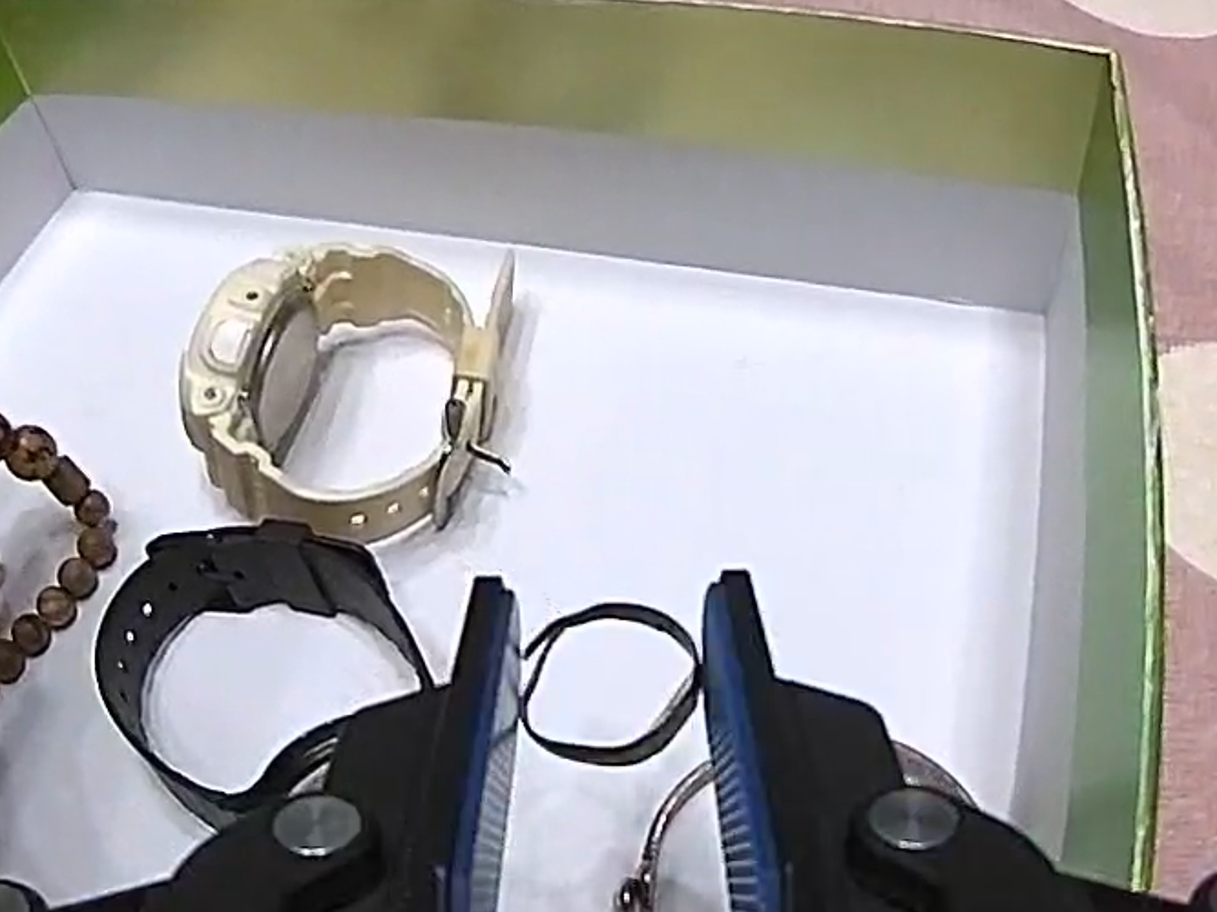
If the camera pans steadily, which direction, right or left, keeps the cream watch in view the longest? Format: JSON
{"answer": "left"}
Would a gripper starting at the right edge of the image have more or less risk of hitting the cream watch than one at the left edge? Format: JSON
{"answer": "less"}
